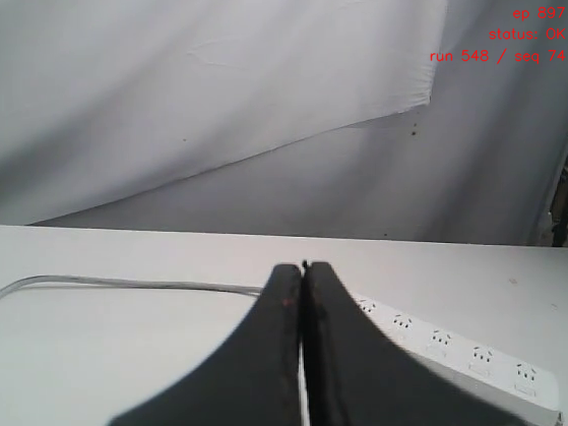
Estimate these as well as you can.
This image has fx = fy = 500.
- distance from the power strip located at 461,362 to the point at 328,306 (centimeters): 47.3
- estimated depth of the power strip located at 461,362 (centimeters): 51.5
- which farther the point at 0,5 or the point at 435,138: point at 435,138
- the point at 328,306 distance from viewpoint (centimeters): 9.4
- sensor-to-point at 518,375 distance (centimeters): 50.4
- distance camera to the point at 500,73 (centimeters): 114.8
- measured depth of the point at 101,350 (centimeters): 46.7
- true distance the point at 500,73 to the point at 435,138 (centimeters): 21.3
